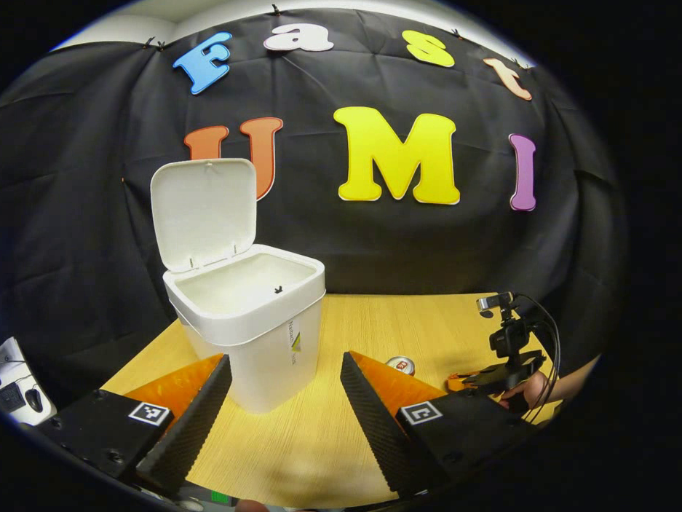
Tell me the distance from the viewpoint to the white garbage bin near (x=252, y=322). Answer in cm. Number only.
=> 21.5
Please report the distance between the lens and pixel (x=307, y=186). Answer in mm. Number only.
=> 579
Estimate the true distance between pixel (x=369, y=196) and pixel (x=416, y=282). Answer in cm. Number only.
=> 33.1
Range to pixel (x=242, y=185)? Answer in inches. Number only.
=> 13.8
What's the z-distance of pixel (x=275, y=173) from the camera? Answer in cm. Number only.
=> 56.4
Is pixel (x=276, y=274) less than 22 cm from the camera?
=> no
